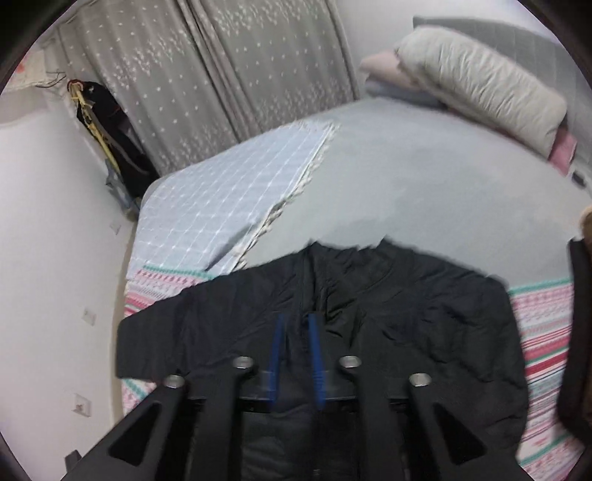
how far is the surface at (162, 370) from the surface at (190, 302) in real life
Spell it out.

one hundred fifty millimetres

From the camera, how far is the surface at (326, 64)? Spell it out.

one thousand five hundred fourteen millimetres

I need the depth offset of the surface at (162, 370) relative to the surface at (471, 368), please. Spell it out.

one hundred thirteen millimetres

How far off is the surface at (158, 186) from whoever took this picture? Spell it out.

nine hundred sixty-one millimetres

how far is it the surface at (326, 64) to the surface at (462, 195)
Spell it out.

one thousand nine hundred seventy-four millimetres

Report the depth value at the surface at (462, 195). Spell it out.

four hundred twenty-nine millimetres

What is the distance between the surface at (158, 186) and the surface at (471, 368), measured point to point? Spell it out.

one thousand two hundred ninety-nine millimetres

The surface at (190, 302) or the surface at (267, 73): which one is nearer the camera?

the surface at (190, 302)

